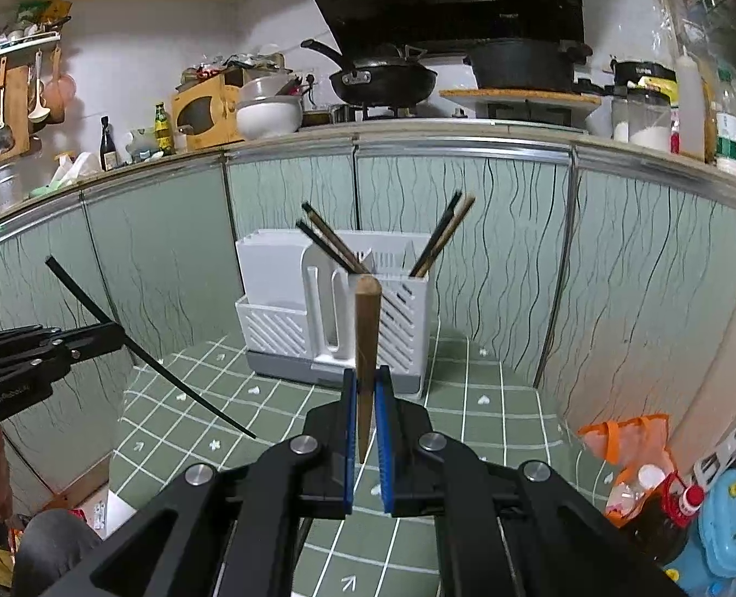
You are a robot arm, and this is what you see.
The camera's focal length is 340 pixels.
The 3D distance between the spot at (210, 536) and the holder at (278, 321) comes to 35.5 centimeters.
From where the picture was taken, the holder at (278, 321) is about 39.9 centimeters away.
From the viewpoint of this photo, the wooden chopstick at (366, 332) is 9.8 centimeters away.
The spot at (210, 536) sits 5.3 centimeters from the camera.
